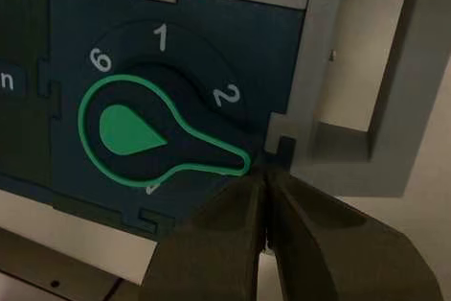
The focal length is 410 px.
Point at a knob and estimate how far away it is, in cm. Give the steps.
Pixel: (136, 133)
Edge pixels: (80, 135), (221, 116)
Span in pixels = √((221 − 80)² + (135 − 116)²) = 142 px
True span ≈ 5.2 cm
Distance = focal length × true span ÷ span in pixels = 410 × 5.2 ÷ 142 = 15.0 cm
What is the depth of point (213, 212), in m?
0.098
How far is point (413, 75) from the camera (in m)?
0.131
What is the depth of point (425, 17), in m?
0.125
